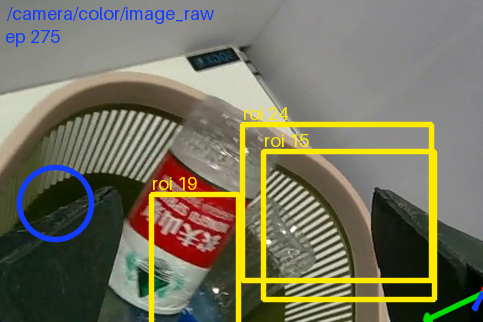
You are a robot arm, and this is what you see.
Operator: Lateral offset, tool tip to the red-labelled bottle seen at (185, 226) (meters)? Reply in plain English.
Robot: The left/right gap between the gripper fingers and the red-labelled bottle seen at (185, 226) measures 0.034 m left.
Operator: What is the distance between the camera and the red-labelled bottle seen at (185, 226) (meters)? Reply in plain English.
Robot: The range from the camera to the red-labelled bottle seen at (185, 226) is 0.234 m.
